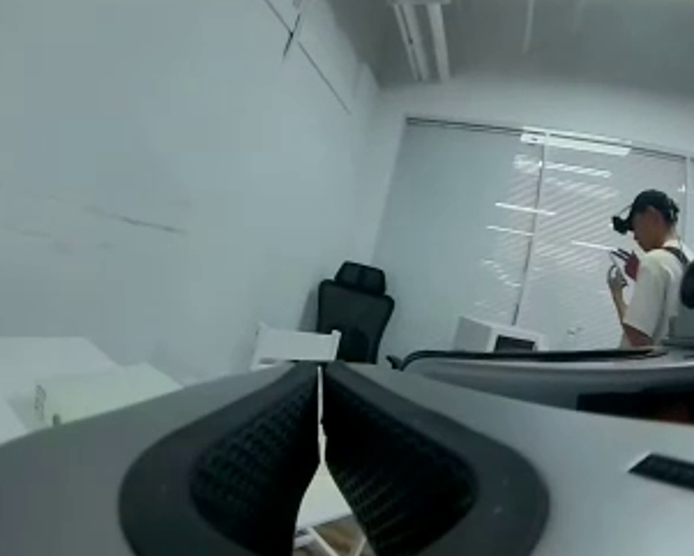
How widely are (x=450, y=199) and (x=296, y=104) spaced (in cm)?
116.2

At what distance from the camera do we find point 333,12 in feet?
4.94

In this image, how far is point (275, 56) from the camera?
4.076 ft

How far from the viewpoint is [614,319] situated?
1.88 meters

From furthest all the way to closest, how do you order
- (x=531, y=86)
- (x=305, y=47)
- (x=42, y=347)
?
(x=531, y=86)
(x=305, y=47)
(x=42, y=347)

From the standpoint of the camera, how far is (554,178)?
1941 millimetres

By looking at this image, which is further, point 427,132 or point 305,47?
point 427,132

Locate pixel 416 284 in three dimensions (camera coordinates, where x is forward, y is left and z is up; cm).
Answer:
(222.4, -43.4, -4.9)

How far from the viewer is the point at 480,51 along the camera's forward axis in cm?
200.4

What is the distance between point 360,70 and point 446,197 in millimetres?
981

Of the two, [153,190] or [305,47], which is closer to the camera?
[153,190]

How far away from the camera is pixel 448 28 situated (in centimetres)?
204.1

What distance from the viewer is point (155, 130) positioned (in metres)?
0.89

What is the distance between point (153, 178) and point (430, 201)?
1681 mm

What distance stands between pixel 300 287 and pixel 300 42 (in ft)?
4.23

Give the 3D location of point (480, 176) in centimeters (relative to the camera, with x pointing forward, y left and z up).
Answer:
(207.3, -85.2, 60.9)

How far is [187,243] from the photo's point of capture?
45.70 inches

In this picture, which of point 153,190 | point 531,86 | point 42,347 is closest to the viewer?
point 42,347

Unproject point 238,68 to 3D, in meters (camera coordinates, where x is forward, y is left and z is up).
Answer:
(1.093, 0.401, 0.769)

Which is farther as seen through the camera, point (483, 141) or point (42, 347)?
point (483, 141)

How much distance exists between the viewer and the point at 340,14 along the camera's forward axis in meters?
1.57

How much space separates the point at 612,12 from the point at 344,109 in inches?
80.27

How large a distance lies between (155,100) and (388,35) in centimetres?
203.2
